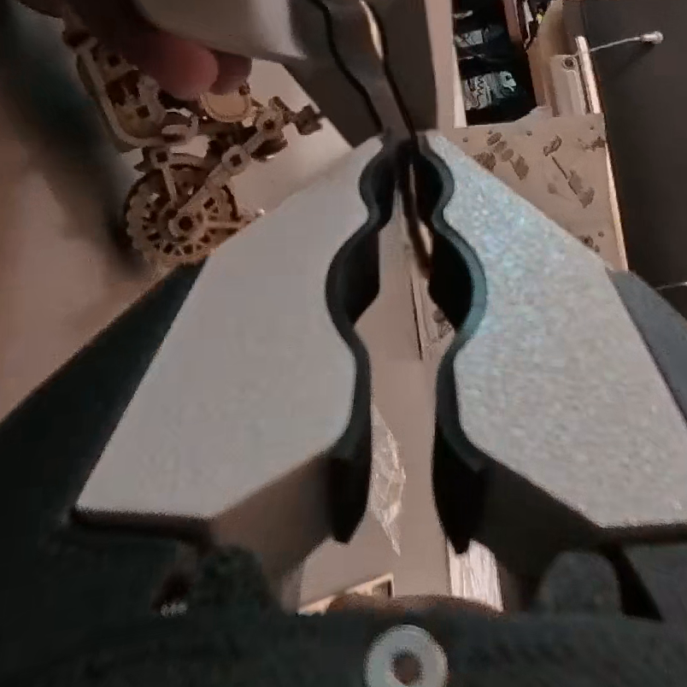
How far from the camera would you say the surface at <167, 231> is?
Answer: Relative to the camera, the surface at <167, 231> sits at a depth of 8.7 in.
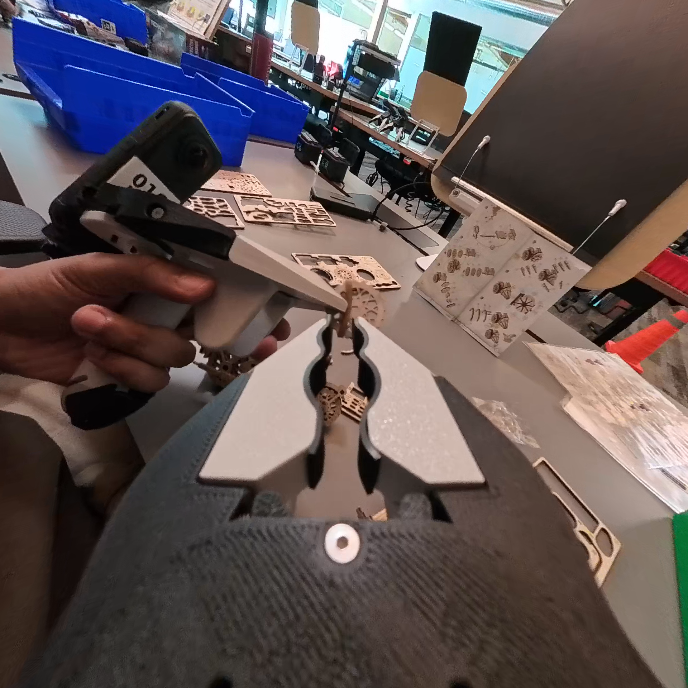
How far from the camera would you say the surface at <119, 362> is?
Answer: Relative to the camera, the surface at <119, 362> sits at a depth of 6.0 in.
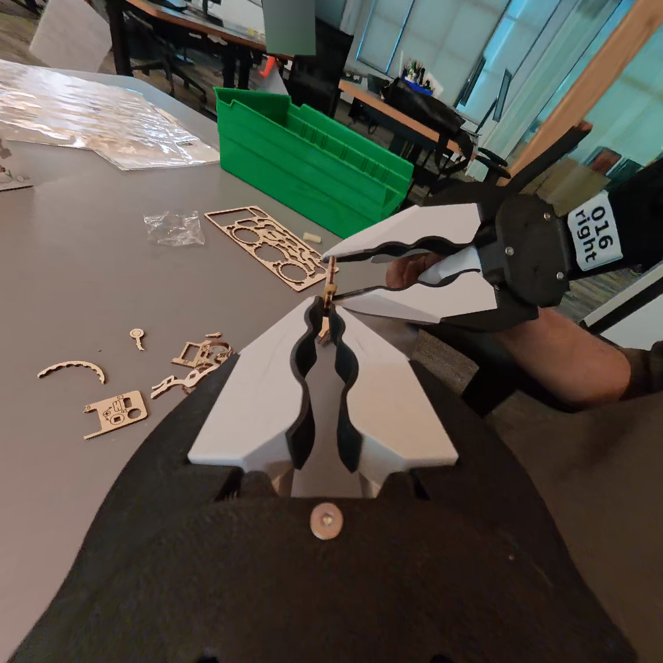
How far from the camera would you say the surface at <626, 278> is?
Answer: Relative to the camera, the surface at <626, 278> sits at a depth of 151.9 in.
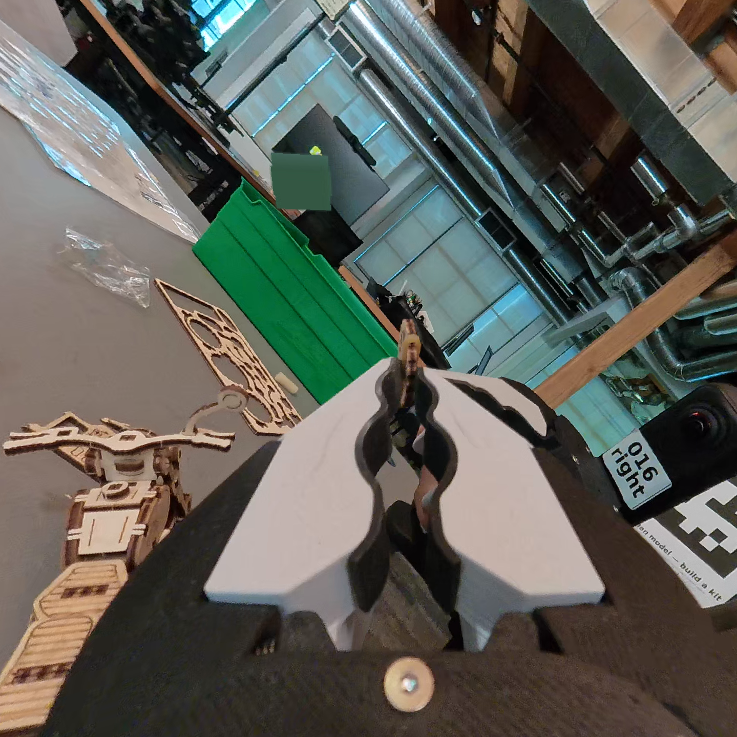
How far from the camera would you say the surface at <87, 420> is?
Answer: Relative to the camera, the surface at <87, 420> sits at a depth of 8.1 in.
